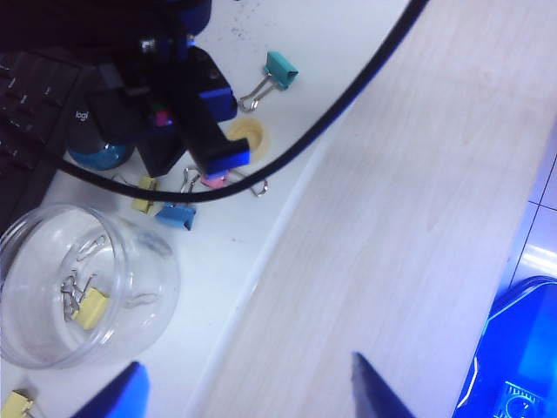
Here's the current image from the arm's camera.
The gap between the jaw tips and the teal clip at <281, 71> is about 0.25 m.
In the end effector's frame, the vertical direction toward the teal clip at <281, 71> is up.
